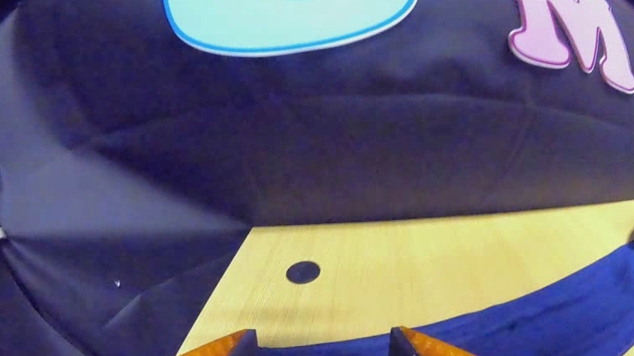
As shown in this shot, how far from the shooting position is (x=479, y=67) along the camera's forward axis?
0.27 m

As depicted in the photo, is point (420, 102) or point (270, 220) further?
point (270, 220)

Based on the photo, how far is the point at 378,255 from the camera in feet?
1.34

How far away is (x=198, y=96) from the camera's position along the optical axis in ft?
1.02

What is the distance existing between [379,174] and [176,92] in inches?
12.45

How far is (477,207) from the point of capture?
16.75 inches

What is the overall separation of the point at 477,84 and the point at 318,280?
1.271 feet

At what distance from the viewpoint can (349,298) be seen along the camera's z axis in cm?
33.4

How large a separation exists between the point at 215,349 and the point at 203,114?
12.49 inches

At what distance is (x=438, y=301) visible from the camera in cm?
30.0

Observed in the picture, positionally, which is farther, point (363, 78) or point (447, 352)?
point (363, 78)

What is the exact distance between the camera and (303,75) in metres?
0.30

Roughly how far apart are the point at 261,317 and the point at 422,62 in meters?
0.43

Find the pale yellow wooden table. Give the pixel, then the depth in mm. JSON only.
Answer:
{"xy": [440, 259], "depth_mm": 374}

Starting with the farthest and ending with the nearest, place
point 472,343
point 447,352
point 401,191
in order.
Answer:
point 401,191, point 472,343, point 447,352

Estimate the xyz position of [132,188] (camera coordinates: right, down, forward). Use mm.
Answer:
(-327, 9, 398)

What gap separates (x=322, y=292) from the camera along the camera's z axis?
1.157 feet

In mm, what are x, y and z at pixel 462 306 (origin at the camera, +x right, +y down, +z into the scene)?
(197, 189, 284)
